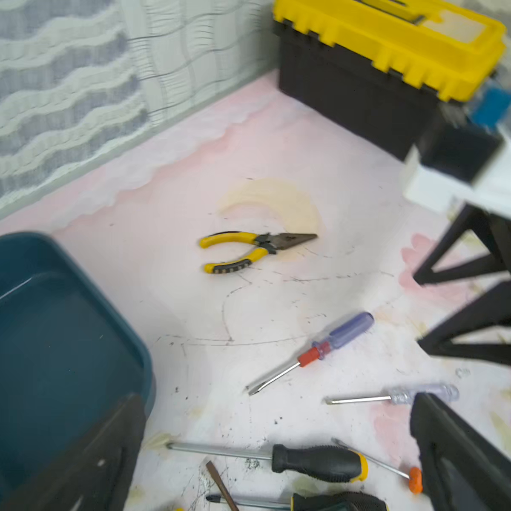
Question: lateral offset of the orange-handled screwdriver at column 417, row 490 from the gripper fingers?
[a] right by 127 mm
[b] left by 127 mm
Answer: a

Question: Advance the TCP 30 mm along its approach direction: would it remain short of the orange-handled screwdriver at column 417, row 490?
[a] No
[b] Yes
Answer: b

Question: Give the up/down error between the gripper's forward axis and the orange-handled screwdriver at column 417, row 490, measured in the wrist camera view.
[a] up by 213 mm
[b] down by 213 mm
Answer: b

